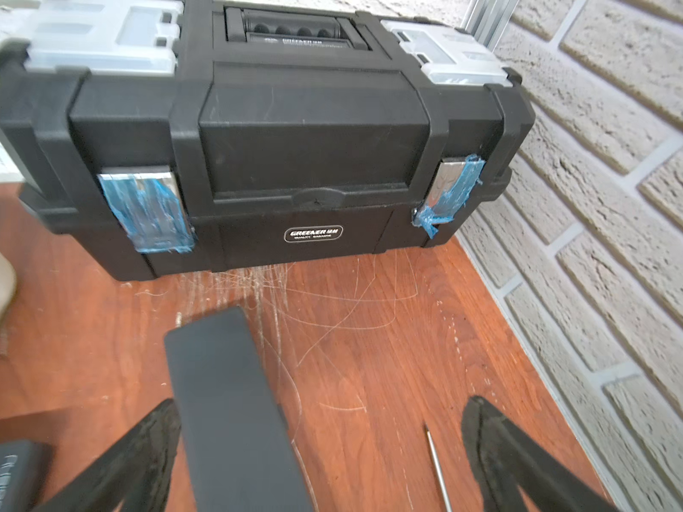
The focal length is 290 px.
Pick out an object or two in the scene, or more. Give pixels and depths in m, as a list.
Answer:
- thin screwdriver shaft (436, 461): 0.251 m

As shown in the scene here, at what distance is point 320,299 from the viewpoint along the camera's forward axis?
1.031 feet

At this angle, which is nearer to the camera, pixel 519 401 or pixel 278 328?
pixel 278 328

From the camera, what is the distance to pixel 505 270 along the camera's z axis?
379 millimetres

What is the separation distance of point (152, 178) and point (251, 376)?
0.153 m

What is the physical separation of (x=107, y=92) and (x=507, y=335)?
1.369ft

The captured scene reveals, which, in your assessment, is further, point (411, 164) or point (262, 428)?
point (411, 164)

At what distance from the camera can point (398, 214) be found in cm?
29.0

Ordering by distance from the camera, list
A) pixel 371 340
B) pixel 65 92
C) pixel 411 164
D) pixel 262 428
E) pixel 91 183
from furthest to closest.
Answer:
pixel 371 340, pixel 411 164, pixel 262 428, pixel 91 183, pixel 65 92

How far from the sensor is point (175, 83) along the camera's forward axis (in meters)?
0.162

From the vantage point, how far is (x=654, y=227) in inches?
9.81

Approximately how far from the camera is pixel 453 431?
10.72 inches

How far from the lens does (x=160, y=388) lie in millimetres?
231

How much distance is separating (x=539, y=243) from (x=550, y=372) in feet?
0.432

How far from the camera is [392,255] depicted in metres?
0.372

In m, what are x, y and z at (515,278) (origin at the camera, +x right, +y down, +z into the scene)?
(0.212, 0.026, 0.367)

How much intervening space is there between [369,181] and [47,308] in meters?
0.309

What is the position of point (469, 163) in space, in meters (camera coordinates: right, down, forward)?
(0.114, -0.078, 0.263)
